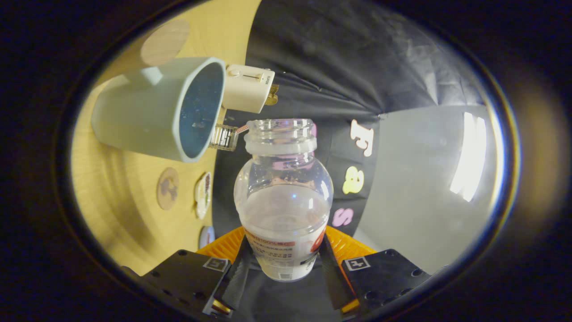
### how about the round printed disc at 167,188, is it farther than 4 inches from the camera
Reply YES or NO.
YES.

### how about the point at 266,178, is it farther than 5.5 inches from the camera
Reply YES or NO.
NO.

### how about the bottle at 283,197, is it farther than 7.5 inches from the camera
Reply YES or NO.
NO.

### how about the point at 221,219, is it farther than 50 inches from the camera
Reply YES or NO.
NO.

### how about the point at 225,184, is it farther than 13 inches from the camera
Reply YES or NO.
YES.

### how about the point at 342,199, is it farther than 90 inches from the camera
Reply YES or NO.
NO.

